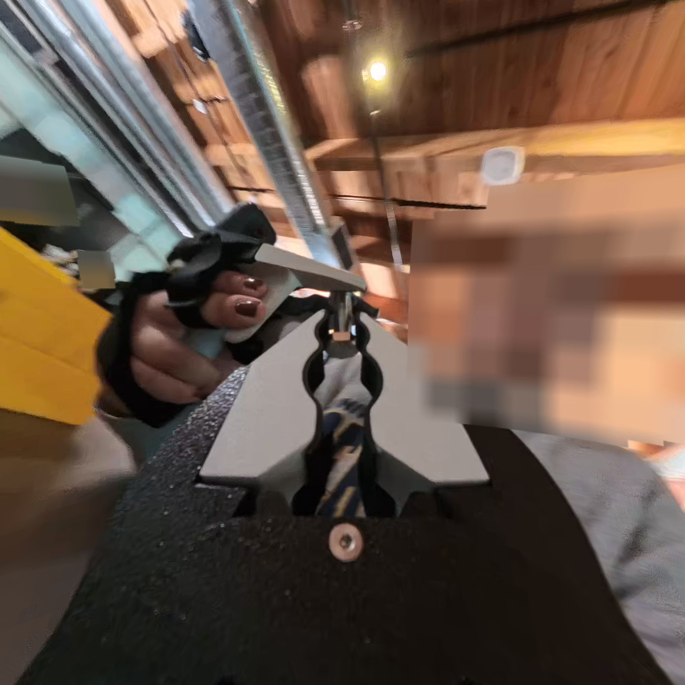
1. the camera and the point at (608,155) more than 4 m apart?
Nope.
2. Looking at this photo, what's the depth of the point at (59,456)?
0.22 m.
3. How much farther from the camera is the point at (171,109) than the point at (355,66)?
1.19 m.
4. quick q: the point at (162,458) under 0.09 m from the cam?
Yep.
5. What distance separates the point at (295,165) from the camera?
2.66 m.
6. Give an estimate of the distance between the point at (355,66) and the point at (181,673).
3.40 m.
